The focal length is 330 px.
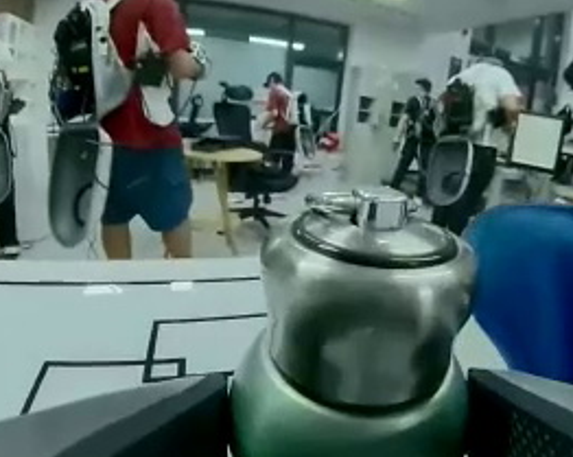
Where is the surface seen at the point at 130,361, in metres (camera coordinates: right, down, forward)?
(-0.107, 0.089, 0.213)

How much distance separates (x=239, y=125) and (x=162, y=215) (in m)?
1.524

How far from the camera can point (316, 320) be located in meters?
0.079

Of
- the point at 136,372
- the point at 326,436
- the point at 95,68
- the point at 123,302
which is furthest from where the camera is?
the point at 95,68

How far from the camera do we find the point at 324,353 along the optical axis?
80 millimetres

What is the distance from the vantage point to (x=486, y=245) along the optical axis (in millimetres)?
118

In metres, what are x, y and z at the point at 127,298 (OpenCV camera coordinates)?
(-0.140, 0.061, 0.285)

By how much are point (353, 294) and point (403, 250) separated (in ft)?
0.056

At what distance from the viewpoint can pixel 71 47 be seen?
965mm

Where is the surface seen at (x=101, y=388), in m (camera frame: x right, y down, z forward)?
(-0.116, 0.098, 0.188)

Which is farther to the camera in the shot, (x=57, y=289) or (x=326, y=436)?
(x=57, y=289)

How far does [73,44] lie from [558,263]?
1.353 m

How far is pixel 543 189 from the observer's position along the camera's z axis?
2400 mm

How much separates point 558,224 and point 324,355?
9.6cm

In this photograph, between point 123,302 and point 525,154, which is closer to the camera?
point 123,302

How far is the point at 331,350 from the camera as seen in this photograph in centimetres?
7.9

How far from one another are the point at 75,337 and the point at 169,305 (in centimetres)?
8.0

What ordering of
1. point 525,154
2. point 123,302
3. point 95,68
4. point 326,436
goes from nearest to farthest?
point 326,436
point 123,302
point 95,68
point 525,154

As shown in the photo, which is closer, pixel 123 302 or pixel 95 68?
pixel 123 302

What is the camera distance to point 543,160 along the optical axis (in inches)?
79.50

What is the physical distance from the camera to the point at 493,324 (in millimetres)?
115

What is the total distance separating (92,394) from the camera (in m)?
0.182

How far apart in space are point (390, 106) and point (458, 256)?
524.5 cm
